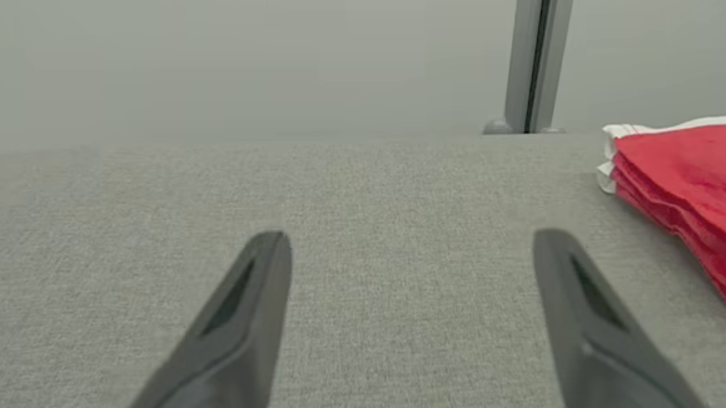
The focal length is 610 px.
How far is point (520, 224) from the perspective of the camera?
12.79 inches

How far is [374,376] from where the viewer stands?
23.7 cm

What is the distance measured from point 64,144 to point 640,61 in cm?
71.8

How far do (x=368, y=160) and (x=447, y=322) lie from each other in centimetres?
17.5

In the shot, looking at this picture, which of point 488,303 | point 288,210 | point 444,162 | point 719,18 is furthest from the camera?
point 719,18

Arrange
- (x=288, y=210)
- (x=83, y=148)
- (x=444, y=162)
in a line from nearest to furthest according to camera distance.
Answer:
(x=288, y=210) < (x=444, y=162) < (x=83, y=148)

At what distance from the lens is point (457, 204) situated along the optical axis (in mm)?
349

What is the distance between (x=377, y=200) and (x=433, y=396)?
0.148 m

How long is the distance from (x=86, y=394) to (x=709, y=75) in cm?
77.4

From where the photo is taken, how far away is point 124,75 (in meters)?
0.750

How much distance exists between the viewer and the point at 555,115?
30.39 inches

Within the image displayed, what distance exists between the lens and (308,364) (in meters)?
0.245

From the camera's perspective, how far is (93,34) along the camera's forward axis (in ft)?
2.377

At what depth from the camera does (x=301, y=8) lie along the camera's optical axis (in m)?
0.712

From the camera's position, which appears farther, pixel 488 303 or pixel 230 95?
pixel 230 95

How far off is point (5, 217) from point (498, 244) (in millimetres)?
274

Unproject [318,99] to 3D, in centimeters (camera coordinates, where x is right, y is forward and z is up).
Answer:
(-5.5, 77.0, 12.9)

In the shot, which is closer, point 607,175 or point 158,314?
point 158,314

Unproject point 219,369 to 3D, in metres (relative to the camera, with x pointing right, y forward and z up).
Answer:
(-0.017, 0.077, -0.020)

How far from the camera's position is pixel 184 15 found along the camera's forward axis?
0.715m

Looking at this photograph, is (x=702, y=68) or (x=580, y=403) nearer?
(x=580, y=403)

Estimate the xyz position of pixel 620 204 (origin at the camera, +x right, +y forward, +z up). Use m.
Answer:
(0.148, 0.342, 0.000)

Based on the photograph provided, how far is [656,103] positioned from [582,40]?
13.8 cm
